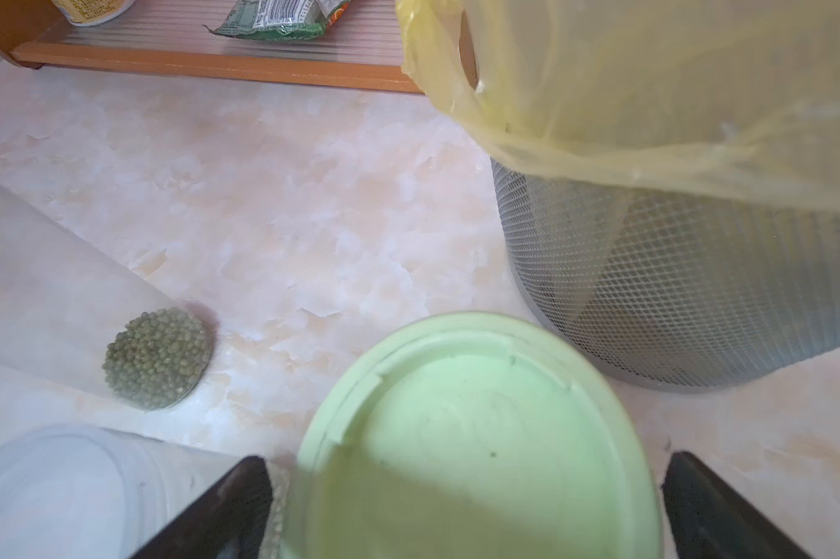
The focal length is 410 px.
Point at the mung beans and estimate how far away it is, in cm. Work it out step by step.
Location: (155, 358)
Edge pixels: (127, 323), (196, 385)
Size in pixels = sqrt((196 - 127)**2 + (385 - 323)**2) = 93 px
Actual size ~ 5.2 cm
Depth = focal length * actual size / size in pixels = 410 * 5.2 / 93 = 22.9 cm
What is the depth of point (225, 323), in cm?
26.6
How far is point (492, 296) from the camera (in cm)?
25.6
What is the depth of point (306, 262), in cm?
28.2
